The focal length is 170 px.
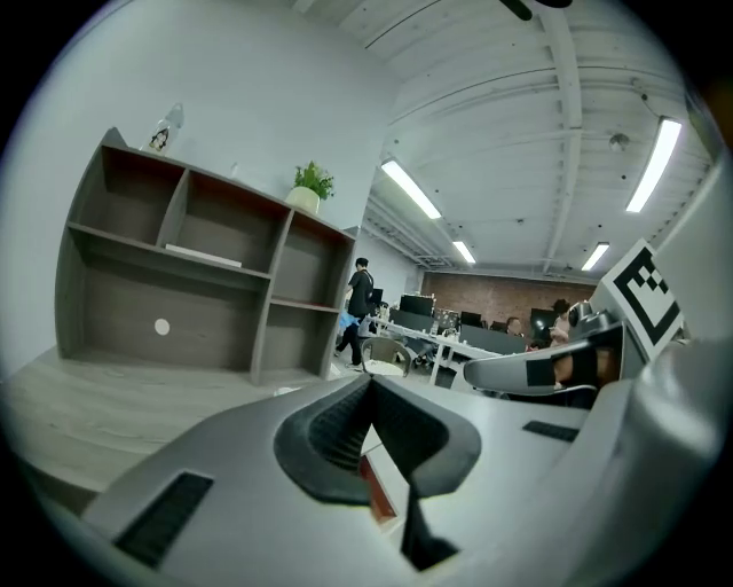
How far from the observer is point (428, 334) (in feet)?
7.61

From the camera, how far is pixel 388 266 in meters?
4.55

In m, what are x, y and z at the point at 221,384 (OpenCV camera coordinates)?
(-0.403, 0.259, 0.373)

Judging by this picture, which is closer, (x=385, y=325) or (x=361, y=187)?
(x=361, y=187)

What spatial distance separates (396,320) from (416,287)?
8.979 ft

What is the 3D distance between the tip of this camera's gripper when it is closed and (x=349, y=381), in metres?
0.02

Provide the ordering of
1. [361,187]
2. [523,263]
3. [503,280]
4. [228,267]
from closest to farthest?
[228,267] < [361,187] < [523,263] < [503,280]

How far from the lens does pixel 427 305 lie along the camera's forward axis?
2.46 m

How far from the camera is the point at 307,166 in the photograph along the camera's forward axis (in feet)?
1.88

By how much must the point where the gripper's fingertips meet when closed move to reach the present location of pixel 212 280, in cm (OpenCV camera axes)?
(-46.3, -9.2, 31.1)

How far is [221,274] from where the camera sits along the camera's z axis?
1.427 feet

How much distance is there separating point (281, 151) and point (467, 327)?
2.36 meters

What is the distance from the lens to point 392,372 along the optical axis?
1.58 meters

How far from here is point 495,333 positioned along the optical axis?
1703 millimetres

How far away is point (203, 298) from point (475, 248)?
454.7 cm

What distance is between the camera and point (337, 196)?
0.68 metres

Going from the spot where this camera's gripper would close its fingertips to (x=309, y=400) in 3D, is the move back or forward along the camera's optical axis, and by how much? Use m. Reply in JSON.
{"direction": "back", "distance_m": 0.037}

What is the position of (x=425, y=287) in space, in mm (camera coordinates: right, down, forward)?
(1943, -189, 5340)

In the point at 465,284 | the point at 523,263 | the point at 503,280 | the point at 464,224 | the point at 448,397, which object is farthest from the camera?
the point at 465,284

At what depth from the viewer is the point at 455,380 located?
2.63 m

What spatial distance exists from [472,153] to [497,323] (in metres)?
2.65

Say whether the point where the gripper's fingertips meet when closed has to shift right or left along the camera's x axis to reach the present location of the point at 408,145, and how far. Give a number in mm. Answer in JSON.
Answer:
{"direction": "right", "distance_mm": 488}

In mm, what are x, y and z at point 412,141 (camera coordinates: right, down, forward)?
(534, -1674, 1515)

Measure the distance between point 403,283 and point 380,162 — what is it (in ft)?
11.60

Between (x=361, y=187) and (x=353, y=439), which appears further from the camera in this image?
(x=361, y=187)

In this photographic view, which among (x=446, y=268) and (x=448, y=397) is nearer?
(x=448, y=397)

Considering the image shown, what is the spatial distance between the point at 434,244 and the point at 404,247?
0.79 metres
